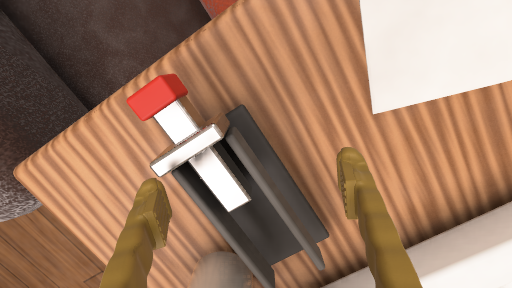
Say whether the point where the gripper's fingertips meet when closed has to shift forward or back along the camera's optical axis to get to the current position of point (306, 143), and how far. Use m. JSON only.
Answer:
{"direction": "forward", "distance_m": 0.087}

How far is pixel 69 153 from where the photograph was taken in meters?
0.27

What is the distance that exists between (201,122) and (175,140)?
25 millimetres

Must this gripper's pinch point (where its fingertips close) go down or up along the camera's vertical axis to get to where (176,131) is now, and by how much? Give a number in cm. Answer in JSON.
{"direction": "up", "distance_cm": 3.7}

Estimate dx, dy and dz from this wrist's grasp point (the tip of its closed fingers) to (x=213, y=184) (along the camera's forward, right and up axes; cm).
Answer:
(3.3, -3.3, -0.6)

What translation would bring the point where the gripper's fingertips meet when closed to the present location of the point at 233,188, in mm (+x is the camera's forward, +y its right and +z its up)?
(34, -16, -10)

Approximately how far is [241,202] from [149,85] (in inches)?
4.62

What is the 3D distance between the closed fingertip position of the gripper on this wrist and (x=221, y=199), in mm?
50

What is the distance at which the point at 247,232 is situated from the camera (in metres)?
0.28

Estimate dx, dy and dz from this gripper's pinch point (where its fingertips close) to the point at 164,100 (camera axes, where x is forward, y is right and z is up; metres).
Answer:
(0.002, -0.062, 0.059)

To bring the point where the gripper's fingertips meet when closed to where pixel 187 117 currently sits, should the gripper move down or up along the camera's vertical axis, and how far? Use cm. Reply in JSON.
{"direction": "up", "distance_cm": 4.8}

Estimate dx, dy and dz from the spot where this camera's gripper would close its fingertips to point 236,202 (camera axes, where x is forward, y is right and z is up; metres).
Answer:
(0.038, -0.014, -0.023)

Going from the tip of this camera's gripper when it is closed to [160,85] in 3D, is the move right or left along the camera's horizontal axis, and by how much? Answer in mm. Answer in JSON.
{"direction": "left", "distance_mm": 64}

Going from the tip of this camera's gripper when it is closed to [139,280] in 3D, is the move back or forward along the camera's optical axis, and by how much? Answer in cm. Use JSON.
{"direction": "back", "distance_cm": 6.8}

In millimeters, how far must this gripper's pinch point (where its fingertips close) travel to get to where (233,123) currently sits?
83

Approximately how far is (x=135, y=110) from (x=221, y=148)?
0.07m

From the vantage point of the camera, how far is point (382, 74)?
9.32 inches

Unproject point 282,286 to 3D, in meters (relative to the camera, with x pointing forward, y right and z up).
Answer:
(0.325, 0.035, -0.187)

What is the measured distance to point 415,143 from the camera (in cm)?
26.0

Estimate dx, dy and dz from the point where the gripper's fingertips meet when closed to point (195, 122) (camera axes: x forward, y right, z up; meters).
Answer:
(0.019, -0.044, 0.044)
